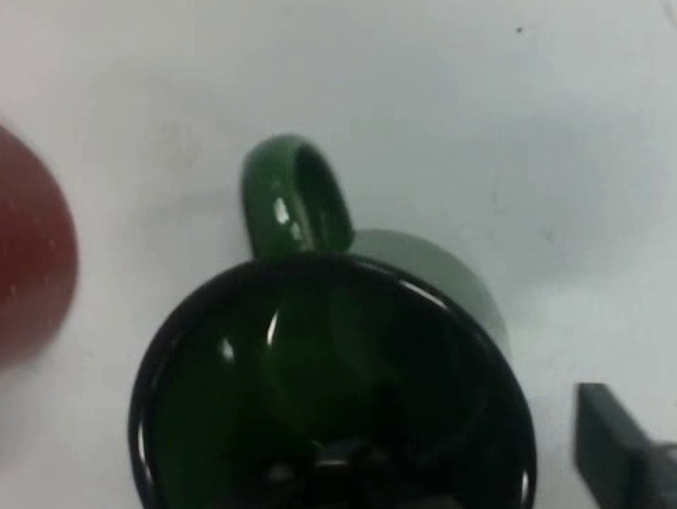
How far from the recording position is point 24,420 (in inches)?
11.88

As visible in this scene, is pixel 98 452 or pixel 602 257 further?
pixel 98 452

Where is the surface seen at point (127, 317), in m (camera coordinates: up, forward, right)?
(-0.021, 0.286, -0.071)

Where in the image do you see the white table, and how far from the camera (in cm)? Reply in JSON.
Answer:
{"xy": [530, 78], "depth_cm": 24.5}

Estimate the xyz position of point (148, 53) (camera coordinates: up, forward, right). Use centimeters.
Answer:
(6.3, 26.7, -5.9)

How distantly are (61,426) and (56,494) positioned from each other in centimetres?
2.7

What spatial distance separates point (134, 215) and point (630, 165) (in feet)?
0.51

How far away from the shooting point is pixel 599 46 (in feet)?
0.79

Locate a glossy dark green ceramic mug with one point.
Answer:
(322, 385)

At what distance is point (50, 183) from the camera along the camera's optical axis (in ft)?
0.92

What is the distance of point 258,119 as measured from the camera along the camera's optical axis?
0.864 ft

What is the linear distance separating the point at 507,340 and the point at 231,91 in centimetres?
11.5

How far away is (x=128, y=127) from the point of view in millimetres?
273

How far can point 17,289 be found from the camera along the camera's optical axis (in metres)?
0.25

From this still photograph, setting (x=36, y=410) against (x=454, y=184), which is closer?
(x=454, y=184)

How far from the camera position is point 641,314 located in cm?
25.1

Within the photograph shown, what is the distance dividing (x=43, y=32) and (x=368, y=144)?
4.32 inches

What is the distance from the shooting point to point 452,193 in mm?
256
